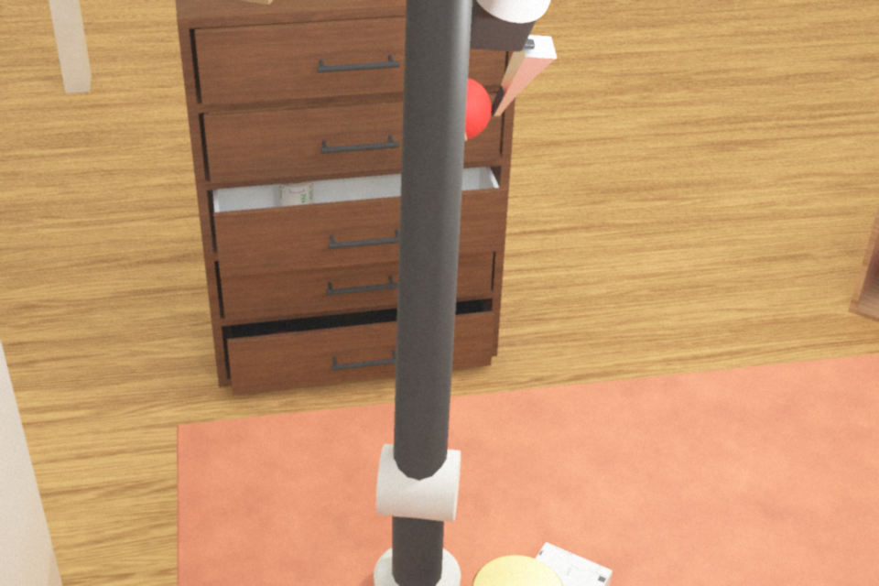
(1) Compute the depth of the point at (x=452, y=566) in camera coordinates. A rough figure will do.
Solution: 114 cm.
(2) what is distance of the point at (x=472, y=130) to the camera
A rough figure will do.
Solution: 120 cm.
(3) Can you tell me which is farther away, the point at (x=475, y=580) or the point at (x=462, y=308)?
Solution: The point at (x=462, y=308).
(4) which is deeper the point at (x=52, y=573) or the point at (x=585, y=585)
Solution: The point at (x=52, y=573).
